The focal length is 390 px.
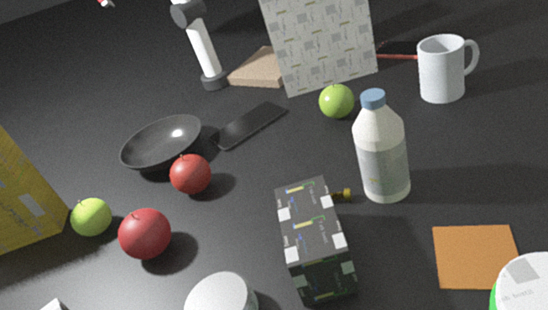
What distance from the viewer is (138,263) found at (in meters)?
0.60

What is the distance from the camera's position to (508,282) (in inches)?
11.16

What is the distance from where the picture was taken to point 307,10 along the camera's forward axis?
759 millimetres

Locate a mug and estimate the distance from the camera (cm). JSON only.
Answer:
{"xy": [444, 67], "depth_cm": 65.3}

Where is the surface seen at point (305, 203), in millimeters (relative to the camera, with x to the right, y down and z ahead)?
(39, 60, 490)

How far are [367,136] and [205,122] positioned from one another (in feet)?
1.59

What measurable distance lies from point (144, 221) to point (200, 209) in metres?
0.11

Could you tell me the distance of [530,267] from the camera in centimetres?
28.7

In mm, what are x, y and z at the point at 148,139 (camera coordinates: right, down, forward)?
(-269, -35, 856)

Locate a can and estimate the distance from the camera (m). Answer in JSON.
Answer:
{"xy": [221, 309], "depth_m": 0.456}

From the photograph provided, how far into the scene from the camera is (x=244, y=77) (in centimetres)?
96.2

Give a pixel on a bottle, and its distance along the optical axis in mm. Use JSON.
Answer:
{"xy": [381, 149], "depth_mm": 495}

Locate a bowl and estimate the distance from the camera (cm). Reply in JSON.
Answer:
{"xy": [161, 143], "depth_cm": 85.6}

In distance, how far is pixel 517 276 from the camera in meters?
0.28

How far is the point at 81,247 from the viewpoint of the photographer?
26.37 inches

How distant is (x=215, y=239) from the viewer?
0.59 m
